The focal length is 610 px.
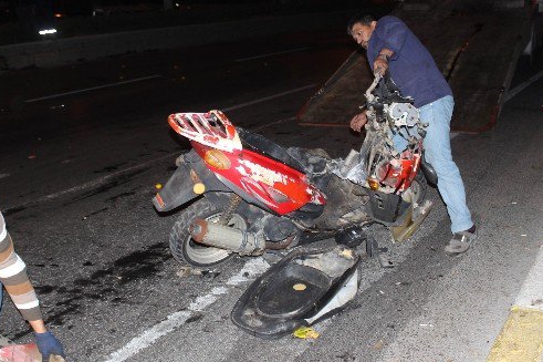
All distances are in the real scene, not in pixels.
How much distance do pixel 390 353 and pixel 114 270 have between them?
2360 mm

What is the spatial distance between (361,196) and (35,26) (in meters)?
17.4

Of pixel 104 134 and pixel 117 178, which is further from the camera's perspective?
pixel 104 134

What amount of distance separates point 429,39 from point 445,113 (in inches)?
297

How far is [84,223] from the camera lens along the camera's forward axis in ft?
19.2

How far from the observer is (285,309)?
4039 mm

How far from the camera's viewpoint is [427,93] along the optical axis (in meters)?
4.86

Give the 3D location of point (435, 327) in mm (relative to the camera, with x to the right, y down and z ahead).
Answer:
(1043, 932, 3873)

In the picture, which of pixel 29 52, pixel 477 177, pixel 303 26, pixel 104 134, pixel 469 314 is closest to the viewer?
pixel 469 314

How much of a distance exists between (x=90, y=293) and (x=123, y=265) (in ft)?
1.65

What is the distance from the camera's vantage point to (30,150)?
8508 mm

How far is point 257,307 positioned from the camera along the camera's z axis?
161 inches

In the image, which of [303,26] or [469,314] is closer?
[469,314]

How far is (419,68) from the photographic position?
489 cm

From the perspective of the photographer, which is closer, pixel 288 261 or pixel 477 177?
pixel 288 261

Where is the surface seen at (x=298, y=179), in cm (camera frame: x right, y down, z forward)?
(20, -1, 461)

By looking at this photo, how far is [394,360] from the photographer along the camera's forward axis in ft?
11.6

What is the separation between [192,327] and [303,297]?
783mm

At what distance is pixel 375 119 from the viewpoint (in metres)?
4.89

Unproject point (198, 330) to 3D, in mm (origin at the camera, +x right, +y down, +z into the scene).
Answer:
(-481, 983, 3955)

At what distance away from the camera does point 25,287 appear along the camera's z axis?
3246mm

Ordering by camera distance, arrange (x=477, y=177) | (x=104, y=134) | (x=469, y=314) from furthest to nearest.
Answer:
1. (x=104, y=134)
2. (x=477, y=177)
3. (x=469, y=314)

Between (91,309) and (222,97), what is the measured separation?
26.4ft
